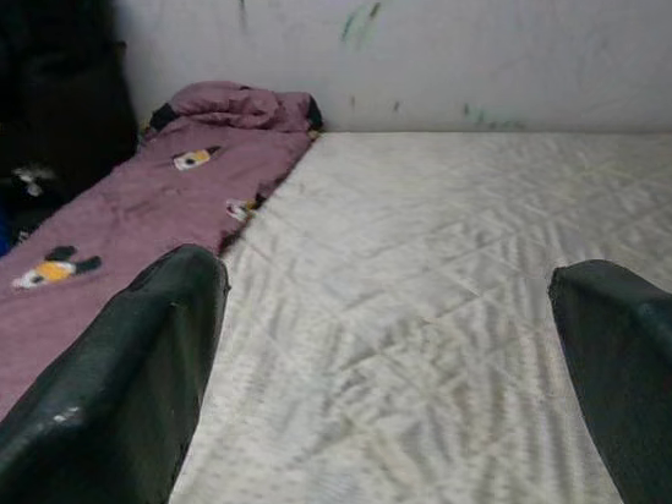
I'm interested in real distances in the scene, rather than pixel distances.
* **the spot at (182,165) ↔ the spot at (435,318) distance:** 76.2cm
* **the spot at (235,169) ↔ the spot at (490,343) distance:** 72.3cm
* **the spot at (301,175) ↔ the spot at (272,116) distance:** 25.1cm
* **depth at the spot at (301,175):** 115.3cm
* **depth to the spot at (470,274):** 77.1cm
